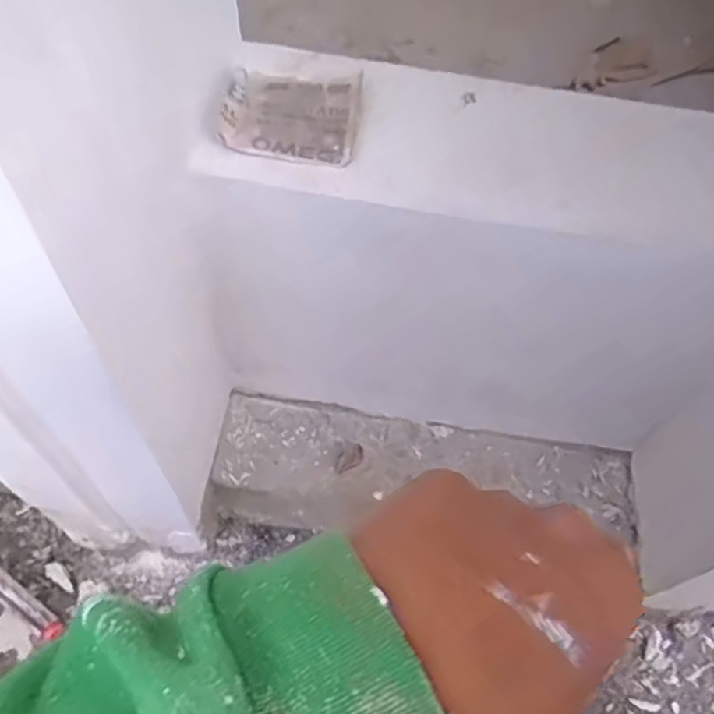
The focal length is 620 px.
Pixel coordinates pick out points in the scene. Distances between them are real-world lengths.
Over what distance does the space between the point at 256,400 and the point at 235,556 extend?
0.786 feet

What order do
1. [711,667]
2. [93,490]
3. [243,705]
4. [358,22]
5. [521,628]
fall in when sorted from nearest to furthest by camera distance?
[243,705], [521,628], [93,490], [711,667], [358,22]

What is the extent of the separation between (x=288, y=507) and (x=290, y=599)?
740mm

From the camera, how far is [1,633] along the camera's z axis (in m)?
0.888

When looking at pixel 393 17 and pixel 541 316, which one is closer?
pixel 541 316

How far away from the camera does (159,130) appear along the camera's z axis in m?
0.529

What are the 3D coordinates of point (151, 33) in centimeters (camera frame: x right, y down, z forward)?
(-16.5, -26.0, 50.0)

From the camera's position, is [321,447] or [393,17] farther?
[393,17]

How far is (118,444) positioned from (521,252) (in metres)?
0.415

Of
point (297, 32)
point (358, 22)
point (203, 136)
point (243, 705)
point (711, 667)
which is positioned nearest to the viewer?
point (243, 705)

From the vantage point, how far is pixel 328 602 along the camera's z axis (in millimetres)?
130

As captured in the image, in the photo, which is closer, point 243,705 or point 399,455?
point 243,705

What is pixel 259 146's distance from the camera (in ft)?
1.800

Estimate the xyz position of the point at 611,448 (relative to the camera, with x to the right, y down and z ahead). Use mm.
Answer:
(345, 124, 843)

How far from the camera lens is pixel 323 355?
2.618ft

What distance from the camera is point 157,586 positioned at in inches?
35.45

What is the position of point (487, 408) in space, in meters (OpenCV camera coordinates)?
(0.177, 0.069, 0.842)

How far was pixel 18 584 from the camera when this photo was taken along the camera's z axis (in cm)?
90.0

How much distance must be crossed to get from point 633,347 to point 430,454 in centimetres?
30.2

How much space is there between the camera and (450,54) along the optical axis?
4.069ft

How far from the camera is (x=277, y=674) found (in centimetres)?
12.4

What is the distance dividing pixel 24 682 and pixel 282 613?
0.259 ft

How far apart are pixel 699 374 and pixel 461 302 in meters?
0.264
